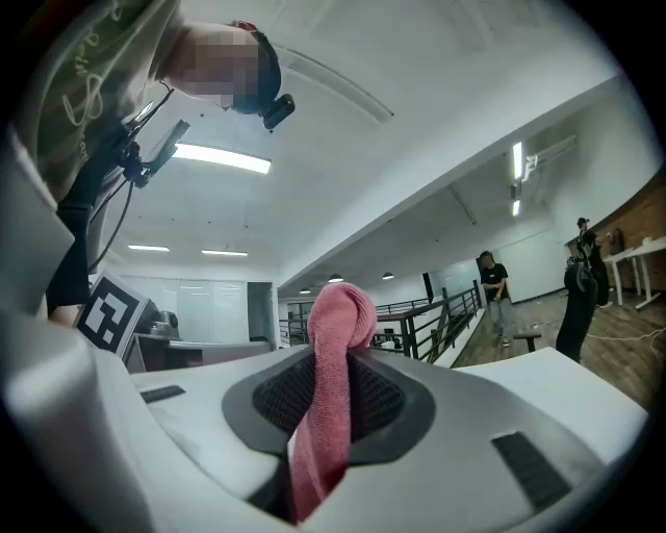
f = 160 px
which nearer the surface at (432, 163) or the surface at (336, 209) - the surface at (432, 163)
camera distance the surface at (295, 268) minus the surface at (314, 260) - 0.9m
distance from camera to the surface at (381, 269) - 7.4m
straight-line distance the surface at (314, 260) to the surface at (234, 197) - 2.3m
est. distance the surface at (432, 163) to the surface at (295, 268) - 3.6m
